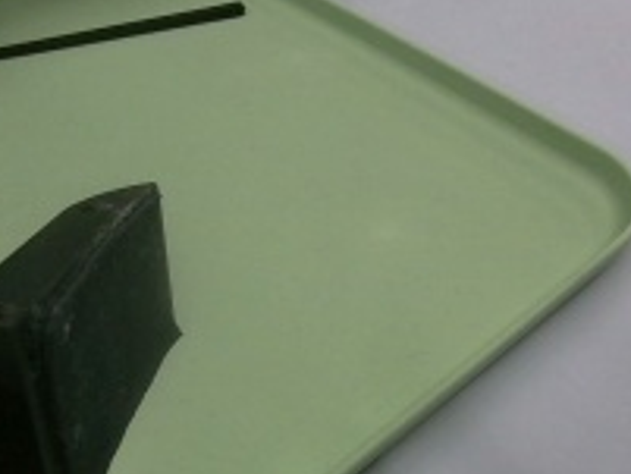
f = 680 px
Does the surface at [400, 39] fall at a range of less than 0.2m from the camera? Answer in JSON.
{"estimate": false}
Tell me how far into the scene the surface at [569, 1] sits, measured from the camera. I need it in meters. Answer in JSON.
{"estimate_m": 0.346}
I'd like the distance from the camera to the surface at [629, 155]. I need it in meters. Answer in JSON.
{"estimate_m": 0.258}
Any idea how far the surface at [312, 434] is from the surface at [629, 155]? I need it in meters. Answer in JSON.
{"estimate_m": 0.165}
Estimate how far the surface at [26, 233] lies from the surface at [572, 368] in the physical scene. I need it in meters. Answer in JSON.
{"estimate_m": 0.209}
